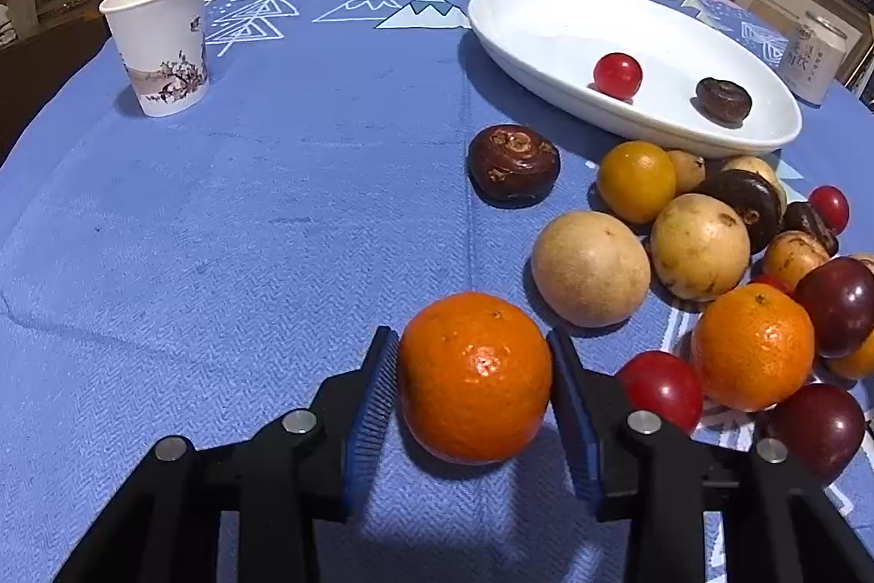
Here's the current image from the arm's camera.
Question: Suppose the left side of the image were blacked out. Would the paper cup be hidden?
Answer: yes

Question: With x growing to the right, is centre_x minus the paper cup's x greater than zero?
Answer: yes

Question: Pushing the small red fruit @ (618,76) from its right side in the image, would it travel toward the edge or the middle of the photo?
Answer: the middle

